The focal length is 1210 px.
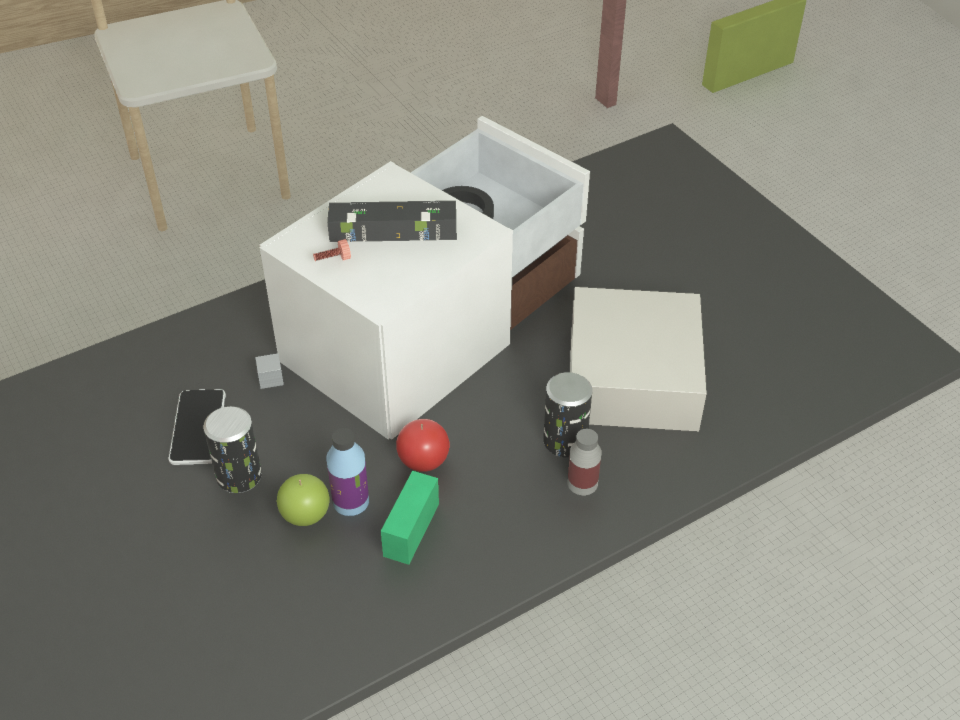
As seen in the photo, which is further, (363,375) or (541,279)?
(541,279)

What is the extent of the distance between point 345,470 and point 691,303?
0.625 metres

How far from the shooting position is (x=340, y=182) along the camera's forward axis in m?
3.738

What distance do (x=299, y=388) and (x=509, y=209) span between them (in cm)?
45.7

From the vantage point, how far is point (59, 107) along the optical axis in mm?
4018

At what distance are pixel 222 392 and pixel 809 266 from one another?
1.019 m

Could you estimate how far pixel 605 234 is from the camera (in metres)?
2.157

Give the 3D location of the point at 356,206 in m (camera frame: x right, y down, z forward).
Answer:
(-0.181, -0.225, 1.771)

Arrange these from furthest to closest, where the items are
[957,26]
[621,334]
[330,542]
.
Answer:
[957,26] → [621,334] → [330,542]

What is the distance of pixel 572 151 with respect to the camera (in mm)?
3851

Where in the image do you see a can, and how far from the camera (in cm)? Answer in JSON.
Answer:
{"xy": [566, 411], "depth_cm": 172.0}

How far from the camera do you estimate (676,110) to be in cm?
401.1

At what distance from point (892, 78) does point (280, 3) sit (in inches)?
87.12

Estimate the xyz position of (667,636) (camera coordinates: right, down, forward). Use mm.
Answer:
(407, 600, 2624)

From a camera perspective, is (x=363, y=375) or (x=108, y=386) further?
(x=108, y=386)

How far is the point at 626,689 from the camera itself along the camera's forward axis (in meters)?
2.535

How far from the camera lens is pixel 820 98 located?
4.061m

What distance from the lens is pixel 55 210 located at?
11.945 feet
